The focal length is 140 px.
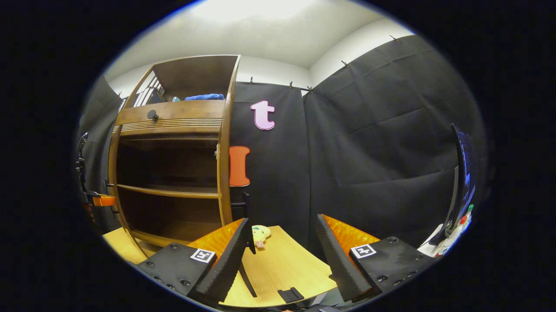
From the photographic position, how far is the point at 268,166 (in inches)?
42.77

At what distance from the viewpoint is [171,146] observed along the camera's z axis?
0.528 m

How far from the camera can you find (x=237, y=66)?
0.582m

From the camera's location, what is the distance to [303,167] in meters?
1.143

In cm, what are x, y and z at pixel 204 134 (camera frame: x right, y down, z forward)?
(-25.8, -9.7, 42.5)

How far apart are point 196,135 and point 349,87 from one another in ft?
3.376

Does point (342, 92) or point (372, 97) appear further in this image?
point (342, 92)

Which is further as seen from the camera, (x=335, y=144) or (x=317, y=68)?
(x=317, y=68)

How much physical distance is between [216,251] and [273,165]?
1.025 m

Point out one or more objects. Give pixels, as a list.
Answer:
- light wooden bench [278,264]

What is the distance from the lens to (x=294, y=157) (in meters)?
1.144

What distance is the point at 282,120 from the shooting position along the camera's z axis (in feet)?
3.869

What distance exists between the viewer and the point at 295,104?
1.257 metres

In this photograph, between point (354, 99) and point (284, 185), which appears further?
point (284, 185)

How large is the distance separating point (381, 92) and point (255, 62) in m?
2.529

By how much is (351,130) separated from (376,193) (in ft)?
1.561

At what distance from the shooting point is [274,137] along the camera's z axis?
113.6 cm

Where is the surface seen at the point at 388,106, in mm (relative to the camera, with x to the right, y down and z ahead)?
(611, -332, 538)
